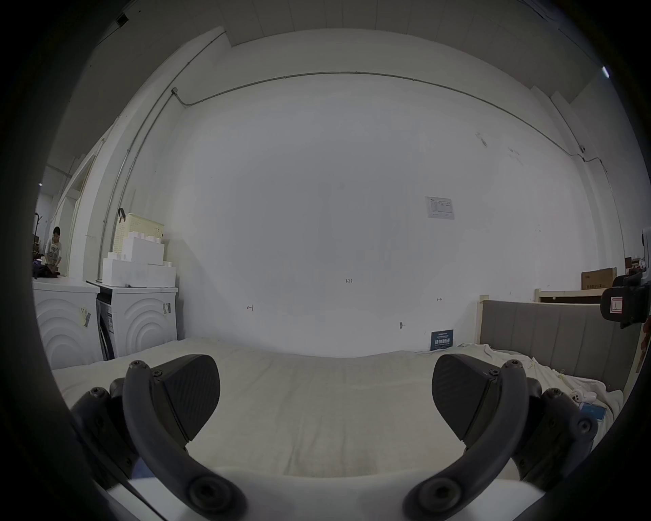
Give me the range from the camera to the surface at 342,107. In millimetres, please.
1346 millimetres from the camera.
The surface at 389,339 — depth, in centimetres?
I'd say 110.7 centimetres.
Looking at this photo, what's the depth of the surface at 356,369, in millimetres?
Approximately 855 millimetres.
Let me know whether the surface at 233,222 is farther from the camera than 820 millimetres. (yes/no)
yes
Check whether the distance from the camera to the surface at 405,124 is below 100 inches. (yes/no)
yes
